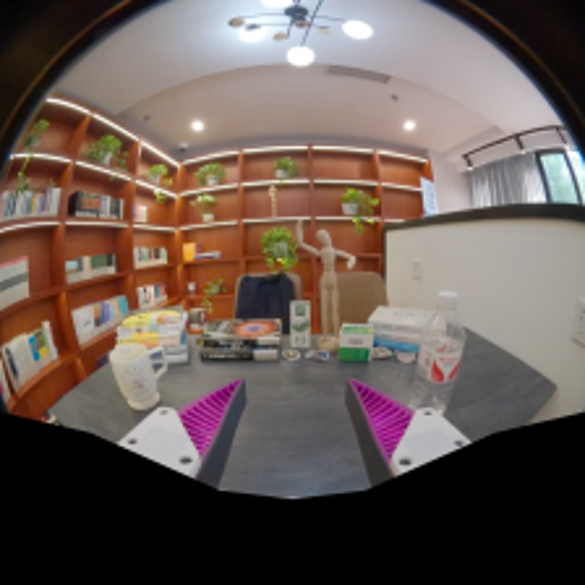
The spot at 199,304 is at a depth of 274.1 cm.
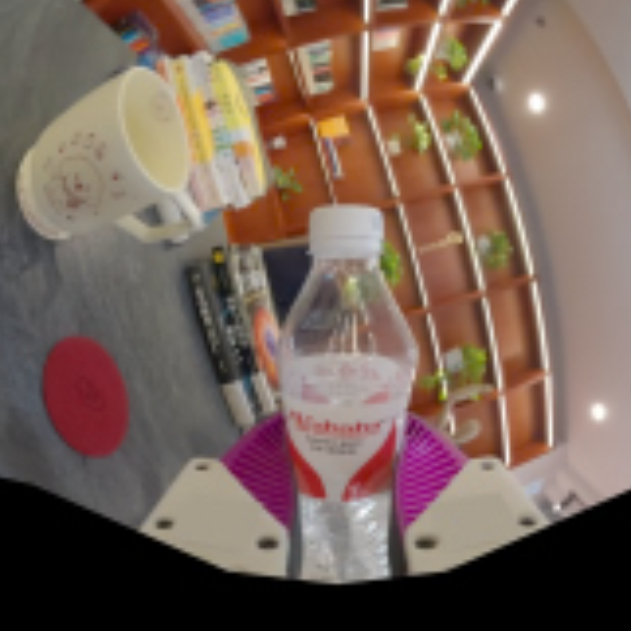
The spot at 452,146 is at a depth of 210.5 cm.
